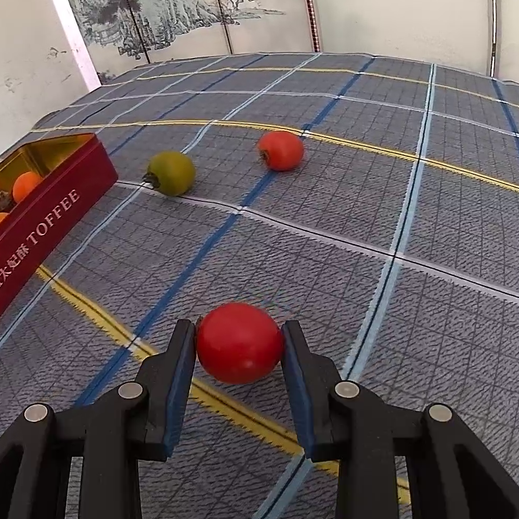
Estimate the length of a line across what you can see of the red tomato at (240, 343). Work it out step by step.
Real size ~ 3.0 cm
Edge pixels: (240, 302), (240, 384)
Apparent size = 384 - 302 = 82 px
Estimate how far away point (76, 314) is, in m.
0.18
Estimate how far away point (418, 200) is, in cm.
18.8
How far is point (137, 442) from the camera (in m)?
0.07
